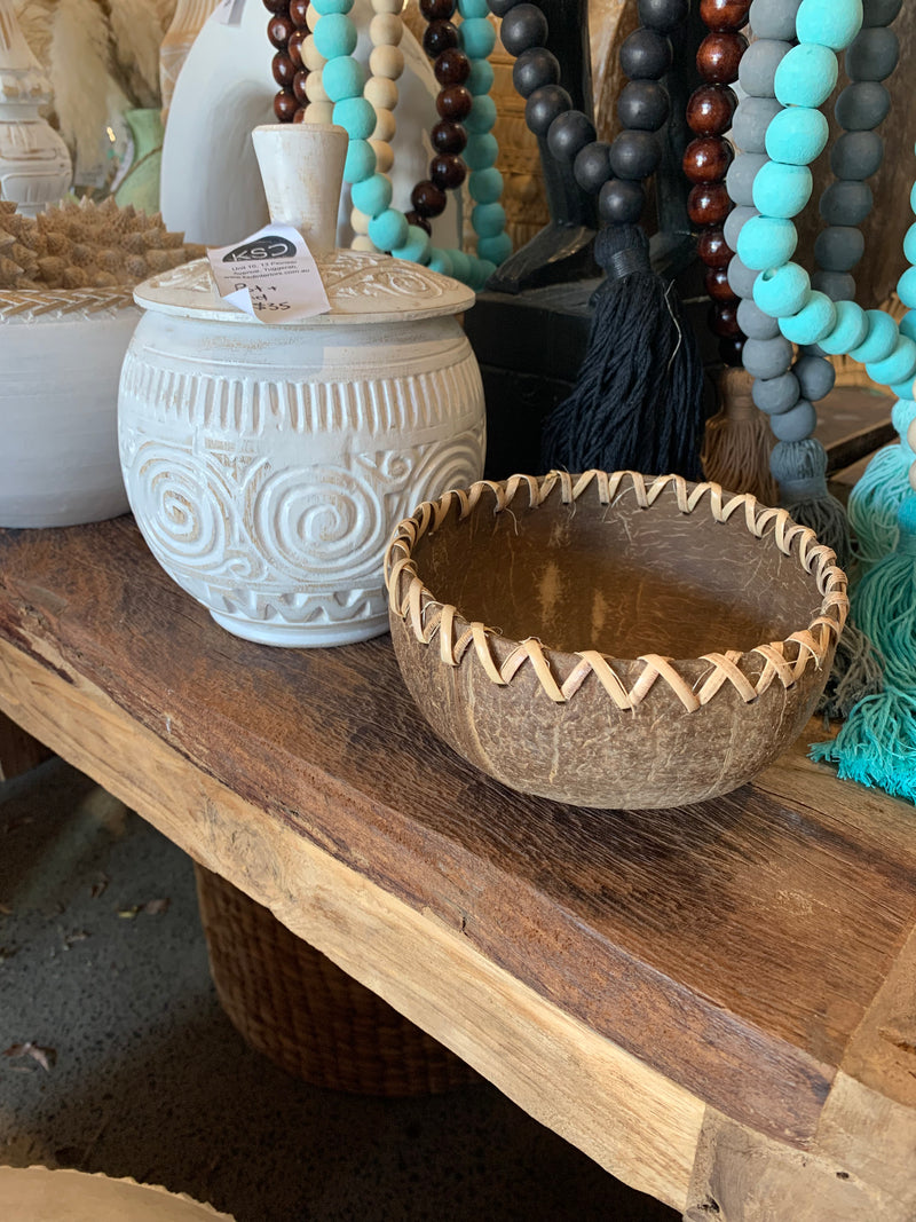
From the camera's viewpoint, the closer of the surface at <515, 810> and the black tassel at pixel <633, 375> is the surface at <515, 810>.
From the camera's viewpoint, the closer of the surface at <415, 129> and the white price tag at pixel <270, 275> is the white price tag at pixel <270, 275>.
From the camera's viewpoint, the closer of the surface at <524, 929> and the jar lid at pixel <344, 291> is the surface at <524, 929>.
From the camera's viewpoint, the closer of the surface at <783, 911> and the white ceramic vase at pixel <298, 420> is the surface at <783, 911>.
The direct distance between the white price tag at pixel <270, 275> and the white ceramic vase at pixel <298, 420> works out to 50mm.
As the crow flies, the black tassel at pixel <633, 375> to the jar lid at pixel <344, 291> is 129mm.
